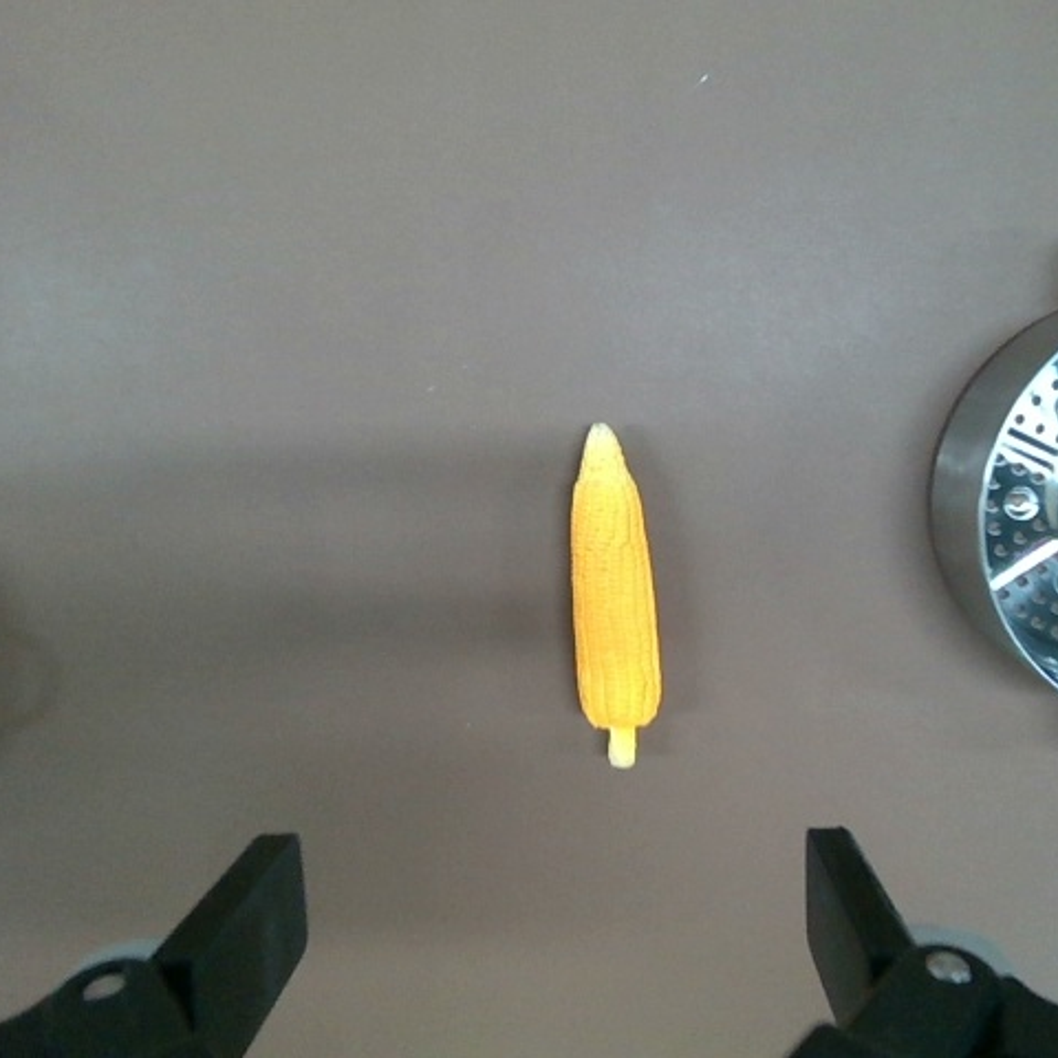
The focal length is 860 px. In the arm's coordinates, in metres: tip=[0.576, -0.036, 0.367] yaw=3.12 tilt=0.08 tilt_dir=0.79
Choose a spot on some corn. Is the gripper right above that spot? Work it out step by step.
Corn: at (611, 567)
Going straight down, the gripper lands at: (619, 538)
Gap right in the picture ≈ -0.005 m
Gap up in the picture ≈ -0.017 m
Picture right, in the arm's axes = (cos(yaw), sin(yaw)) = (cos(3.12), sin(3.12)) = (-1.000, 0.022)
Picture up, in the arm's axes = (-sin(yaw), cos(yaw)) = (-0.022, -1.000)
Move = gap right * picture right + gap up * picture up = -0.005 * (-1.000, 0.022) + (-0.017) * (-0.022, -1.000) = (0.005, 0.017) m
Goal = tip + move = (0.576, -0.036) + (0.005, 0.017) = (0.581, -0.019) m
Distance to move = sqrt(0.005^2 + 0.017^2) = 0.018 m
Lined up (within 0.02 m)? 0.018 < 0.02, so yes
